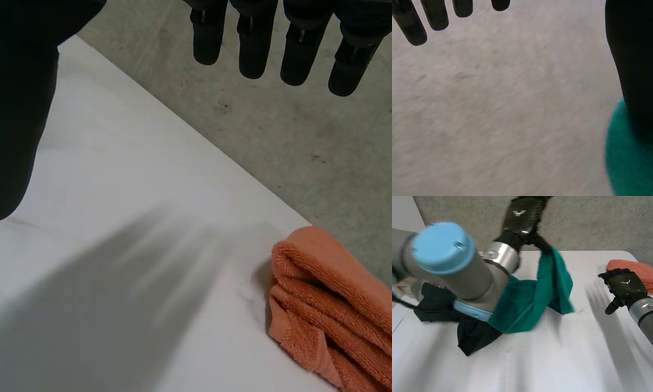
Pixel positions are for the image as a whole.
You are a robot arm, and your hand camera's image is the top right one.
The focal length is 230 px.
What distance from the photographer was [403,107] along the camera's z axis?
0.562 m

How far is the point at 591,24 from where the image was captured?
4.230ft

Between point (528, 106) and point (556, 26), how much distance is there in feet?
1.578

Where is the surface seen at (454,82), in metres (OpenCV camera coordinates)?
(-0.203, -0.045, 0.671)

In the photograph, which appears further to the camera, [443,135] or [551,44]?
[551,44]

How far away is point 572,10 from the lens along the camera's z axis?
1221 mm

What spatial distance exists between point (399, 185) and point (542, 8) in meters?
0.917

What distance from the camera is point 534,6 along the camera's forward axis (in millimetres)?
1043

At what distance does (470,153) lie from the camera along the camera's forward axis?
623 millimetres

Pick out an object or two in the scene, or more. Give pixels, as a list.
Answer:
- green cloth (652, 187)

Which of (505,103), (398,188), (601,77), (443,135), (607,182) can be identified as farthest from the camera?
(601,77)

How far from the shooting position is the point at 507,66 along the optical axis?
821 mm

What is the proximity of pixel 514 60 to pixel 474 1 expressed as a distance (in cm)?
26.3

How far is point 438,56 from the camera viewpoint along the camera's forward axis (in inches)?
26.35

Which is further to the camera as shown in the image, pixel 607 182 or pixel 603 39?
pixel 603 39

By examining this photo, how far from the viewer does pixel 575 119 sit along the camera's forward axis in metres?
0.927

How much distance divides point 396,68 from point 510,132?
37.5 cm

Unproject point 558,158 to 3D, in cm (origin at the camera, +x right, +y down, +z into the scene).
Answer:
(12.2, 20.9, 80.2)
